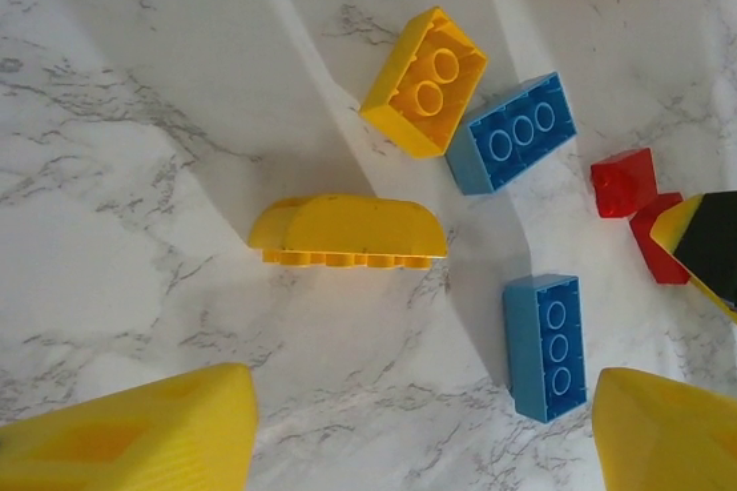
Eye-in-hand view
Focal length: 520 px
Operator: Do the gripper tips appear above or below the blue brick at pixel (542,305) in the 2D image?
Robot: below
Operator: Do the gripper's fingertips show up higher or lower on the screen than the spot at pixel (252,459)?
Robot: higher
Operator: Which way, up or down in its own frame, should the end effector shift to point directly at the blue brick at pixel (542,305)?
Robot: down
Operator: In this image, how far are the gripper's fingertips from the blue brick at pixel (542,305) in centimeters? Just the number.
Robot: 15.7
